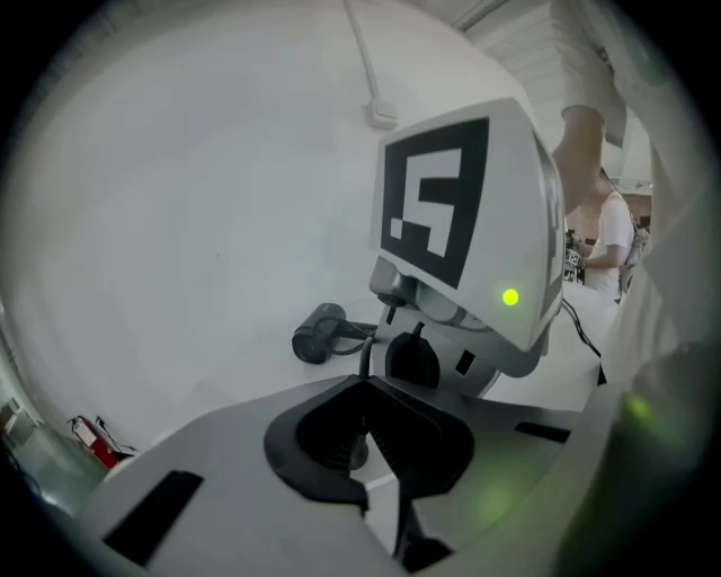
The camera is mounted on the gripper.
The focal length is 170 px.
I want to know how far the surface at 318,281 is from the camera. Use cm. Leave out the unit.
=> 48.3
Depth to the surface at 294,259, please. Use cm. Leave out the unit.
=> 44.2
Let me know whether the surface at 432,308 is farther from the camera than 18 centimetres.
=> no
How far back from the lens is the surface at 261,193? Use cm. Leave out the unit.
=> 36.4
